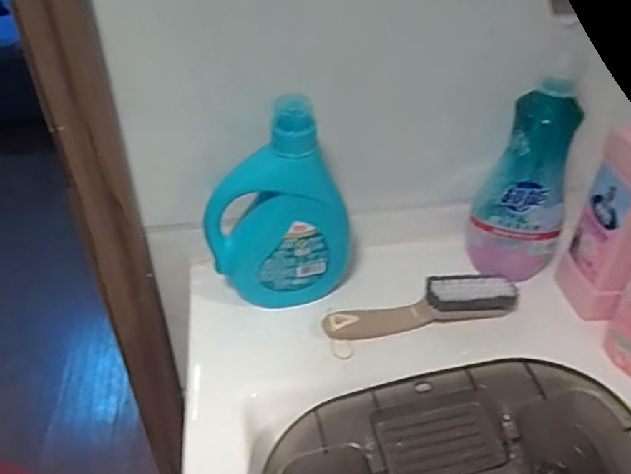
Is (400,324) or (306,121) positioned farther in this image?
(400,324)

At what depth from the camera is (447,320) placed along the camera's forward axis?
0.63m

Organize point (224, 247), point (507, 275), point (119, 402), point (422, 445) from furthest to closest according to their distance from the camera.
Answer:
point (119, 402) > point (507, 275) > point (224, 247) > point (422, 445)

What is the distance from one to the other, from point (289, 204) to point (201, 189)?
0.513ft

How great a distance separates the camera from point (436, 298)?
0.61 meters

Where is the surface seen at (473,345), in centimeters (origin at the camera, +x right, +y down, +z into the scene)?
(17.4, 12.0, 63.2)

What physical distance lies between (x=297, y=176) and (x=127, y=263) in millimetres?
256

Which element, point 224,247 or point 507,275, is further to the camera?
point 507,275

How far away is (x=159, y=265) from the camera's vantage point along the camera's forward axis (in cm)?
69.9

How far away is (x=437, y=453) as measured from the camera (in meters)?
0.50

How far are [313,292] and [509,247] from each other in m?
0.23

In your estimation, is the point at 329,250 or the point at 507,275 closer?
the point at 329,250

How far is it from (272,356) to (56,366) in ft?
4.01

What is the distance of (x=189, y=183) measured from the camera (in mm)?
668

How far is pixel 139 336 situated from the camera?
730 millimetres

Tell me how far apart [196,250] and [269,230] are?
15.6 cm

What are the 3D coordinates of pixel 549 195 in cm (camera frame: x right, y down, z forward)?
(25.4, -4.5, 62.2)

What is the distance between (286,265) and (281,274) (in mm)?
12

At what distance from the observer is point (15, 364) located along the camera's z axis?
168.4 cm

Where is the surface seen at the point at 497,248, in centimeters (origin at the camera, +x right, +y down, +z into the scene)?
(21.1, 1.4, 66.4)

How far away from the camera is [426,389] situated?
0.53 metres

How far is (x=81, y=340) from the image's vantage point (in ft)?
5.38

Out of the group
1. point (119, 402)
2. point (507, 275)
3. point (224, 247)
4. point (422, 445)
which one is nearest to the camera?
point (422, 445)
